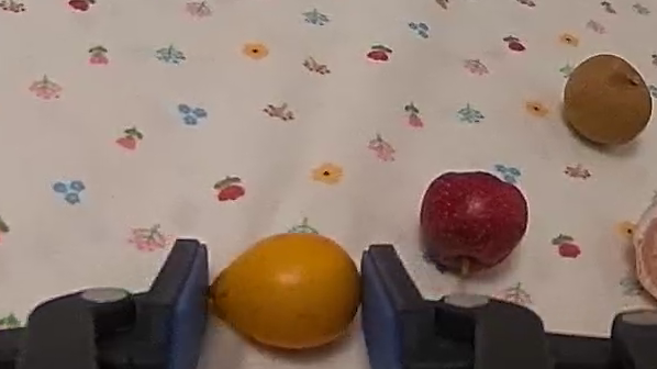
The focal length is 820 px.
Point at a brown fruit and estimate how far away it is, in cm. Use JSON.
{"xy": [607, 99], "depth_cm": 22.6}
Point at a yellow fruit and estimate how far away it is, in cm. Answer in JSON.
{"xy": [287, 287], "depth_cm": 15.2}
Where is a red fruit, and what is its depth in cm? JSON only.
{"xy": [474, 220], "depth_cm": 17.7}
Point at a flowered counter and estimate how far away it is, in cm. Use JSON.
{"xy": [101, 40], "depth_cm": 22.0}
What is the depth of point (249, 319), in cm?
15.6
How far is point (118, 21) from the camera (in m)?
0.229
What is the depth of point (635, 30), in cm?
29.6
